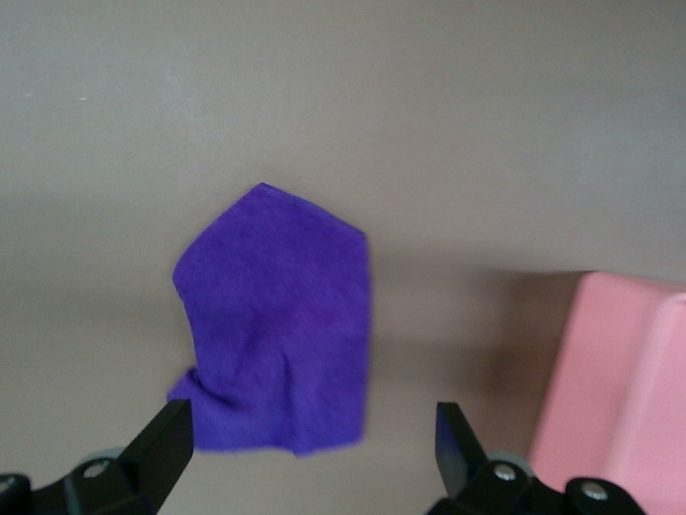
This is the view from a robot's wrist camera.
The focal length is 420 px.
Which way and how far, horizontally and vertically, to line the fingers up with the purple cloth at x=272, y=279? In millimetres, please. left: 46 millimeters; up: 24 millimeters
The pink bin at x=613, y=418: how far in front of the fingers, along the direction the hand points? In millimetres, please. 96 millimeters
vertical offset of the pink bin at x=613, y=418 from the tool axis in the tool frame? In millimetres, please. down: 56 millimeters
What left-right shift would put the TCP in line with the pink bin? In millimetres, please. right: 186 millimeters
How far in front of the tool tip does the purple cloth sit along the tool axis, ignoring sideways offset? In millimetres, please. 172 millimeters
